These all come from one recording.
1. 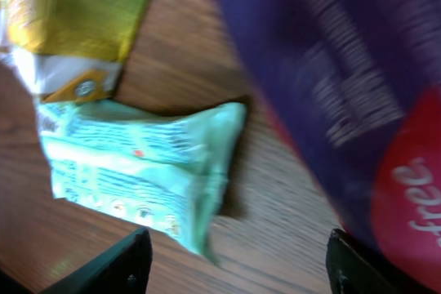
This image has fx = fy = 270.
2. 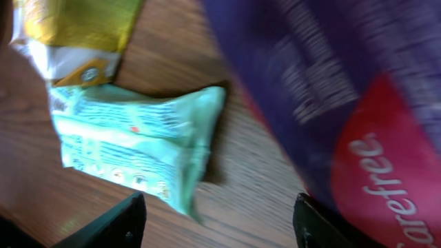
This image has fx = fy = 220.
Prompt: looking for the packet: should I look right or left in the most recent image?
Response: Left.

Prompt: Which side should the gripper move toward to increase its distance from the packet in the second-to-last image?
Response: Right.

